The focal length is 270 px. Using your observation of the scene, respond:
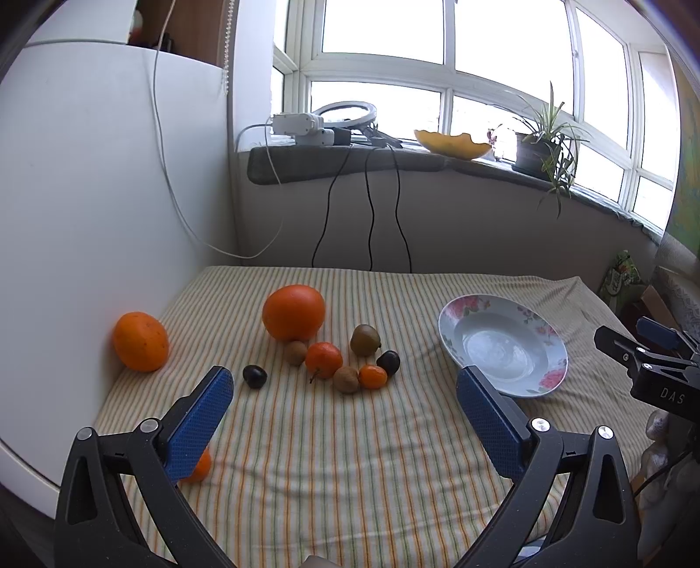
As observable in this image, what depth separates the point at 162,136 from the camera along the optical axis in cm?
27.4

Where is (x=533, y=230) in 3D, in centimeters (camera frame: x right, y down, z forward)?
(49.5, -15.5, 56.4)

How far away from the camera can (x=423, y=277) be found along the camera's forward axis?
440 mm

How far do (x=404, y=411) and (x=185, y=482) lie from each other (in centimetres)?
20.9

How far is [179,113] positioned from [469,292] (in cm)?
55.8

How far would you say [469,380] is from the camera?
90 mm

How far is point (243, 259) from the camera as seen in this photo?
62.8 cm

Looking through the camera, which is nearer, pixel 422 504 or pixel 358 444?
pixel 422 504

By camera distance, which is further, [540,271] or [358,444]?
[540,271]

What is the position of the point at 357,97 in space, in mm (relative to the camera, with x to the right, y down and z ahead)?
(63, -919, 1046)

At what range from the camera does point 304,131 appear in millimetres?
489

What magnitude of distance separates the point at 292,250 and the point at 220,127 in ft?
1.060

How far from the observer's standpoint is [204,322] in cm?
32.5

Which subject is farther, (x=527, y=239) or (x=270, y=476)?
(x=527, y=239)

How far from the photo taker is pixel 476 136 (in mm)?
1093

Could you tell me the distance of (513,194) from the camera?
522 millimetres

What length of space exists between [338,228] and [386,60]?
39.43 inches
